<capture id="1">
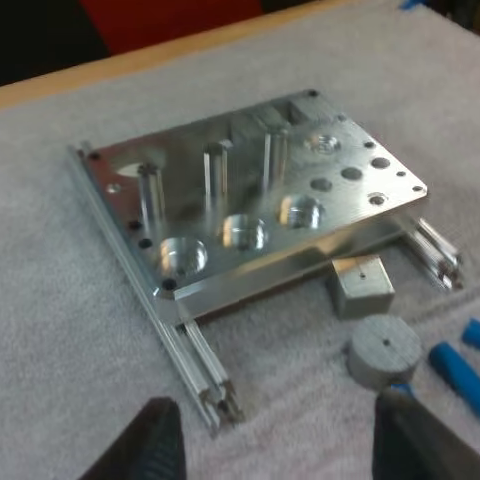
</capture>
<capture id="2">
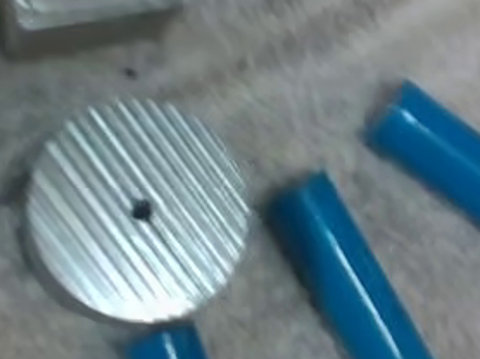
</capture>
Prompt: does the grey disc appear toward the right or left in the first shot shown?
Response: right

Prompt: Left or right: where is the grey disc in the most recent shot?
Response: left

